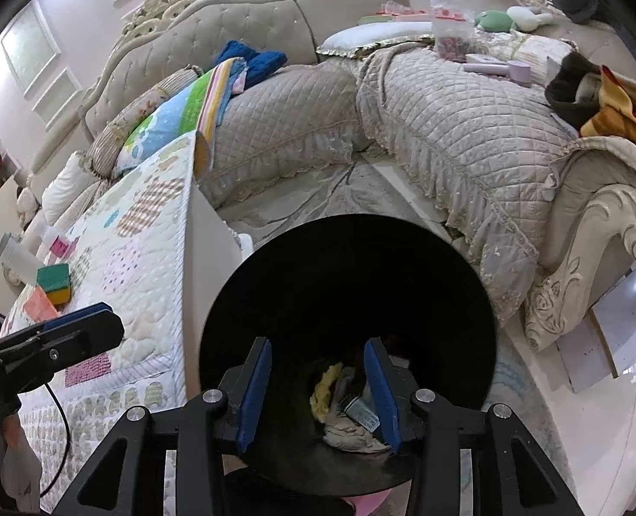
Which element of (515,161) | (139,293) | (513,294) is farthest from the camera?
(513,294)

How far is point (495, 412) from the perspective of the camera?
5.9 centimetres

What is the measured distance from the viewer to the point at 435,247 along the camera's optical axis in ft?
0.584

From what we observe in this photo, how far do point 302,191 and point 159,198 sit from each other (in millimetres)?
766

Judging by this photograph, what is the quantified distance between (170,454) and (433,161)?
0.780m

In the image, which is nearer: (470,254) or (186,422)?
(186,422)

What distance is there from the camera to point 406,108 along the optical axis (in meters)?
0.675

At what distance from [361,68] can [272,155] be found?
523mm

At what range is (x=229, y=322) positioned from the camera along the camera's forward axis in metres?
0.199

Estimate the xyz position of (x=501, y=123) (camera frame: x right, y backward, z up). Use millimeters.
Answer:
(365, -390, 279)

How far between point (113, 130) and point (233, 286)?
3.764 ft

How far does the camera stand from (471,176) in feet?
1.641

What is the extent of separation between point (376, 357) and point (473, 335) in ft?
0.312

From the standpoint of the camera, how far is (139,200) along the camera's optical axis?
0.347 meters

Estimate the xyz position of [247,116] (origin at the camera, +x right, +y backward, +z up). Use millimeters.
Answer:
(-261, -878, 538)

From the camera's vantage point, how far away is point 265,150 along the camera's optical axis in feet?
3.206

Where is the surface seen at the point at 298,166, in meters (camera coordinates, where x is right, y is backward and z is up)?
(-0.081, -1.067, 0.384)

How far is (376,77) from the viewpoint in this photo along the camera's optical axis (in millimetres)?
811

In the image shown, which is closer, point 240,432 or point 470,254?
point 240,432

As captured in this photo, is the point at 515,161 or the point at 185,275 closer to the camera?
the point at 185,275

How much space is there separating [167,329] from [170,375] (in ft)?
0.131

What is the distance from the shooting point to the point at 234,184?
1.046 m

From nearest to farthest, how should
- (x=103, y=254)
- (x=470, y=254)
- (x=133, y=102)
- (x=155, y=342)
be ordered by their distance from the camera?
1. (x=155, y=342)
2. (x=103, y=254)
3. (x=470, y=254)
4. (x=133, y=102)
